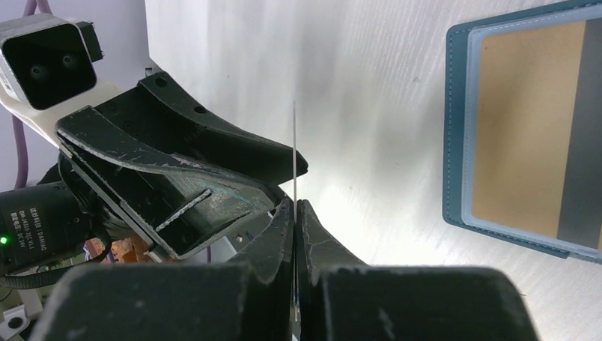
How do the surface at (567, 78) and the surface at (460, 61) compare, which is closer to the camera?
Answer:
The surface at (567, 78) is closest.
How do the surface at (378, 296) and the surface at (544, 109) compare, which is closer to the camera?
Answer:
The surface at (378, 296) is closest.
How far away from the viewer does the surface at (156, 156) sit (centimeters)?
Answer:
I'd say 16.7cm.
